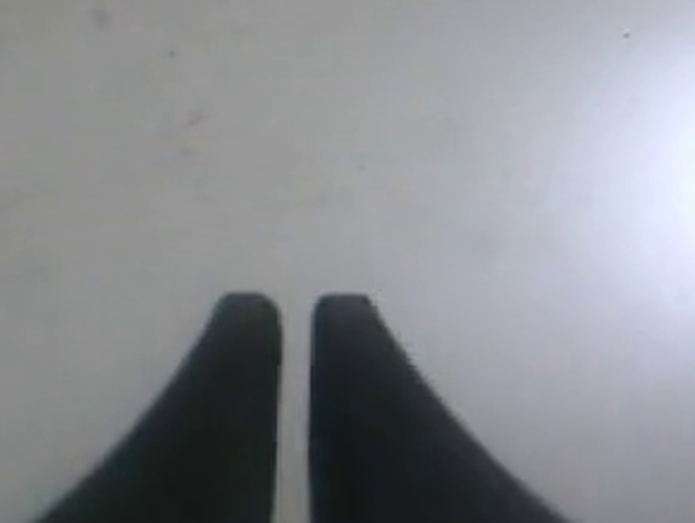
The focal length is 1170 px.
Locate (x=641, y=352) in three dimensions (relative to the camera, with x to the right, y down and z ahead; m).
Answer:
(0.081, 0.025, 0.334)

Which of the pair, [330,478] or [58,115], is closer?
[330,478]

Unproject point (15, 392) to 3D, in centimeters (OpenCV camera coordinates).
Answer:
(-5.5, 2.1, 19.8)

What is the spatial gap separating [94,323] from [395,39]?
0.117m

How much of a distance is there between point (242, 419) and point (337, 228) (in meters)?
0.169

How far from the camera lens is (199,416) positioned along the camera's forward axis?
92mm

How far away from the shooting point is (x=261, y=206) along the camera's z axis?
24.5cm

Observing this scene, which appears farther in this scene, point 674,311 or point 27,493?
point 674,311

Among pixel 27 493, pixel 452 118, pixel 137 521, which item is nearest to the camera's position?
pixel 137 521

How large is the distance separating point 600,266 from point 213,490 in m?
0.261

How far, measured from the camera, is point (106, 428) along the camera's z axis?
0.685ft

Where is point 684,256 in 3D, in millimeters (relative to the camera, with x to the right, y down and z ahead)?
(102, -2, 363)

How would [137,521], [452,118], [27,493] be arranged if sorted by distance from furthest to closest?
1. [452,118]
2. [27,493]
3. [137,521]

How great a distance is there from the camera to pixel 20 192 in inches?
8.12

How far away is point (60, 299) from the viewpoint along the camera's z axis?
208 millimetres

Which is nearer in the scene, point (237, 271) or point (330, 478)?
point (330, 478)

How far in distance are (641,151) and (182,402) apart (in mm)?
288

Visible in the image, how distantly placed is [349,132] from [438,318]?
48 mm

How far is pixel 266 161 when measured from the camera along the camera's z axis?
249 millimetres

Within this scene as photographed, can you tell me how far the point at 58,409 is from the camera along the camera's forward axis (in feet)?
0.668

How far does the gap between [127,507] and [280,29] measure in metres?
0.195

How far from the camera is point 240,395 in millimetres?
96

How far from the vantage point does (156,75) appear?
0.766 ft
